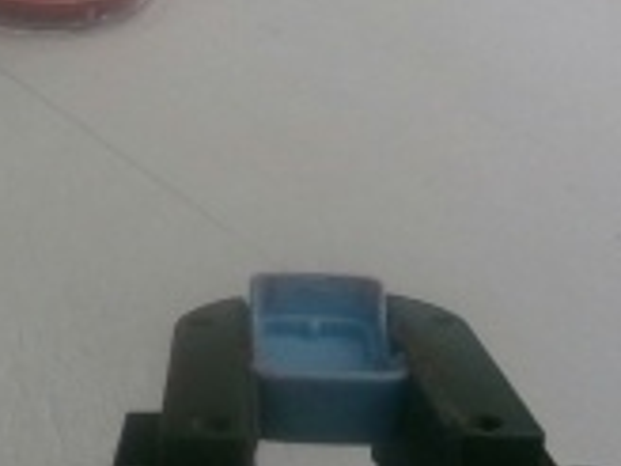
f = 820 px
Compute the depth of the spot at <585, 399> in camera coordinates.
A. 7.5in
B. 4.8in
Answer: A
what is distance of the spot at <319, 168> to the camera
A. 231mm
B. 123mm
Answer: A
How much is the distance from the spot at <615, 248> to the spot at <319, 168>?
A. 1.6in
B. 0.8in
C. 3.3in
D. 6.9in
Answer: C
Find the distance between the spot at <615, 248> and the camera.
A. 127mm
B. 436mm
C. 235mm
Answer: C
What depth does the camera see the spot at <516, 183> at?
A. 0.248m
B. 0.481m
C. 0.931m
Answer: A
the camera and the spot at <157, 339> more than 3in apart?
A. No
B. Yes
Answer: B
